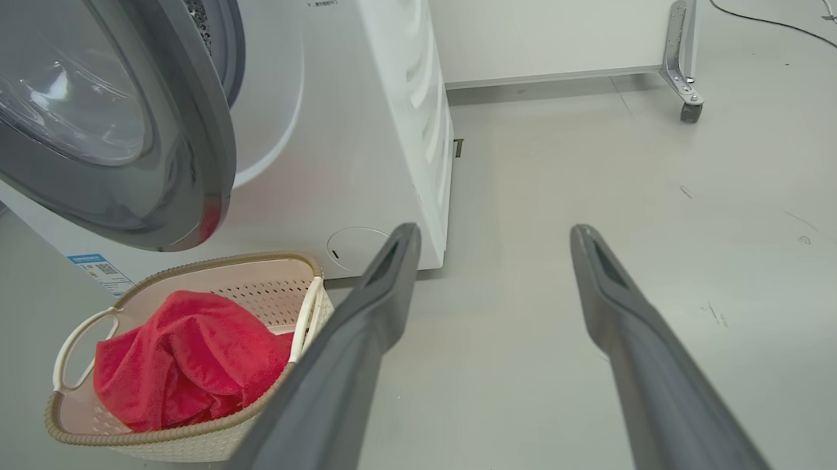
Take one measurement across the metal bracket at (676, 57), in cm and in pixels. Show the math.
Physical span ≈ 21.0 cm
Opposite edges: (670, 16), (684, 102)
Span in the image = √((684 − 670)² + (102 − 16)²) = 87 px
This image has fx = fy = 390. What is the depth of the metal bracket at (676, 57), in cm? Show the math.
Distance = focal length × physical span ÷ span in the image = 390 × 21.0 ÷ 87 = 94.1 cm
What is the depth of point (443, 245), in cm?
61.9
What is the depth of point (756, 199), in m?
0.68
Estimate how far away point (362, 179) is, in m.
0.48
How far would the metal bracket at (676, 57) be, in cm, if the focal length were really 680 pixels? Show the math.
Distance = focal length × physical span ÷ span in the image = 680 × 21.0 ÷ 87 = 164.1 cm
